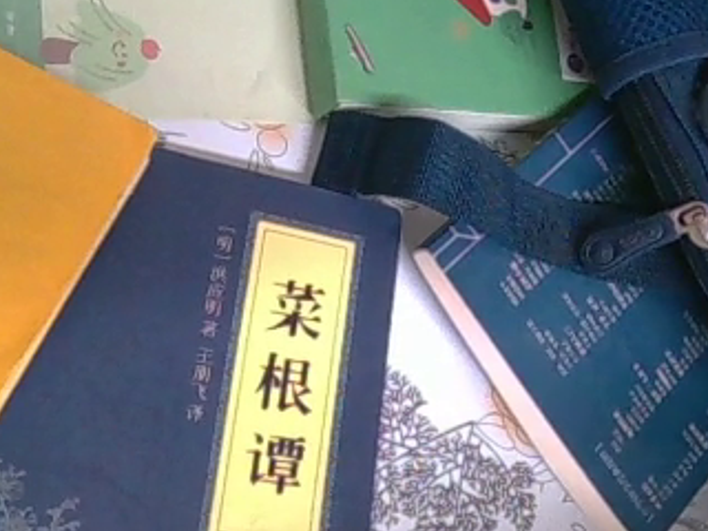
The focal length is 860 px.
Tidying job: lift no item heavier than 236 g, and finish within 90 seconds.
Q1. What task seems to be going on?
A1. It looks like items in a cluttered pile are being sorted or picked up.

Q2. For this image, determine the depth of the navy book near 167,516. Use cm. Tell me briefly.
A2. Depth: 22.3 centimetres.

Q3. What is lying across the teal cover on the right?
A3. A dark blue strap

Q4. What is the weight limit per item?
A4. 236 g

Q5. How long would a straight line from the point at 381,12 to the navy book near 167,516 be, in cm? Answer in a sentence.
A5. My estimate is 16.6 centimetres.

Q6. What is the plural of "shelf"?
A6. Shelves

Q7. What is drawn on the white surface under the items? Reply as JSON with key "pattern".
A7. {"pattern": "line-drawn plants and flowers"}

